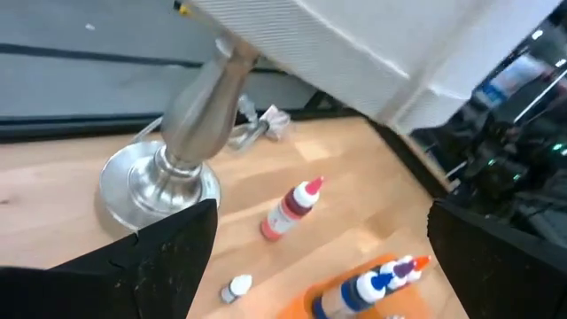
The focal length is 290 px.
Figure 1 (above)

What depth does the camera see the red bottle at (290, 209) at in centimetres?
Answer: 34.5cm.
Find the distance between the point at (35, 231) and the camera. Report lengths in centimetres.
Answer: 25.7cm.
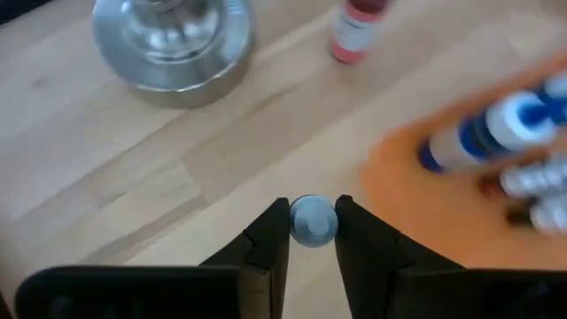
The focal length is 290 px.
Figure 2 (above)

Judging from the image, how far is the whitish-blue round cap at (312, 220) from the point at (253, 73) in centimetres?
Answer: 20.2cm.
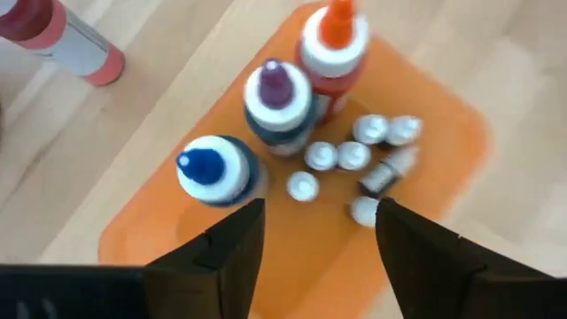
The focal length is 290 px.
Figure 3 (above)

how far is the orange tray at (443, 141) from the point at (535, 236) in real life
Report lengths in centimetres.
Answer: 9.5cm.
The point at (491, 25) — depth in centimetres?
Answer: 22.3cm.
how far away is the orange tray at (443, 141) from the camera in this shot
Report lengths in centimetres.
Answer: 21.5cm.
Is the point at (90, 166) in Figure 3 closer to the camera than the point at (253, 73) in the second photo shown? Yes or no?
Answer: Yes.
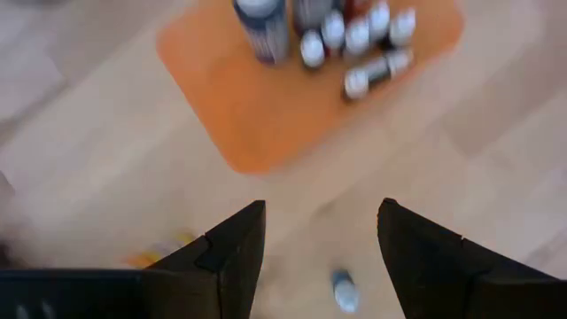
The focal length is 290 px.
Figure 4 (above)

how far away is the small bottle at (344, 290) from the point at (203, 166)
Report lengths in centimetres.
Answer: 16.4cm.
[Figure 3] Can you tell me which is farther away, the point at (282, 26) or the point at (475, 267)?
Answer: The point at (282, 26).
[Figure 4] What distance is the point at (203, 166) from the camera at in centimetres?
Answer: 27.2cm.
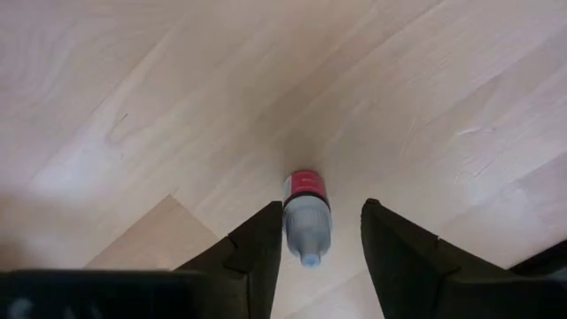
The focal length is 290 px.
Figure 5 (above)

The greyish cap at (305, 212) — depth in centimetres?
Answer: 9.9cm.
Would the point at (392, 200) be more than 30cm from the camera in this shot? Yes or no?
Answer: No.
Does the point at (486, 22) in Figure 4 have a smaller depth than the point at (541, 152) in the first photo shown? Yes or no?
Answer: Yes.
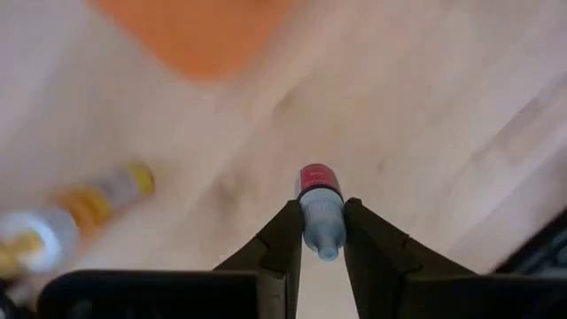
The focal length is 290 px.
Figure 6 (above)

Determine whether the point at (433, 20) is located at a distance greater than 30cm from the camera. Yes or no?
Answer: No.
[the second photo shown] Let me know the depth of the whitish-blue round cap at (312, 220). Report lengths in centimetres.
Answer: 9.2cm.
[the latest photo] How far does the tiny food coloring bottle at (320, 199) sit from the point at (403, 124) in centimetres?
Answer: 15.7cm.
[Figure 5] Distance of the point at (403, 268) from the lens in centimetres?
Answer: 7.2cm.
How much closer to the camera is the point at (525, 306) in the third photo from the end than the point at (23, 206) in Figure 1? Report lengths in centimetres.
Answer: 21.9cm.
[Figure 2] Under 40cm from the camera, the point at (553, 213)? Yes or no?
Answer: Yes.
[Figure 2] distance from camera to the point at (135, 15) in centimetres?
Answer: 21.3cm.
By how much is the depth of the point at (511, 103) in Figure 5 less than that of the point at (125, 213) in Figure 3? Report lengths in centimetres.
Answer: 9.8cm.
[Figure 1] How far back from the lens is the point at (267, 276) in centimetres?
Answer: 35.5cm.
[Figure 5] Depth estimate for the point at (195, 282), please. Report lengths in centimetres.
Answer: 4.6cm.
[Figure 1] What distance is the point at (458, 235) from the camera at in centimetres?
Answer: 8.1cm.
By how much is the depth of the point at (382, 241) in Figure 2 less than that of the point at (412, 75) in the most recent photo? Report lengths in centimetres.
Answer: 14.6cm.
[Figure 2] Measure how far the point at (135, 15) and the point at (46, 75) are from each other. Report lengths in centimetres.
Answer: 11.7cm.
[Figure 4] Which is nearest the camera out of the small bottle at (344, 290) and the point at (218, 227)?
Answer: The point at (218, 227).
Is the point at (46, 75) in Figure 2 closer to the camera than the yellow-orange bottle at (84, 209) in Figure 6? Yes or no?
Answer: No.
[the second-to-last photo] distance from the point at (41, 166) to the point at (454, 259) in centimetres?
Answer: 16.8cm.
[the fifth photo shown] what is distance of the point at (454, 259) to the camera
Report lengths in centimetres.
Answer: 6.2cm.
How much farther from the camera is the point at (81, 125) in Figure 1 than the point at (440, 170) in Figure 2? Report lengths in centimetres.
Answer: 8.2cm.
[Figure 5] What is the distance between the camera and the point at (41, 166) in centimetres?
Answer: 13.3cm.
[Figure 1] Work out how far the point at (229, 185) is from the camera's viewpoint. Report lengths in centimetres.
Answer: 41.1cm.
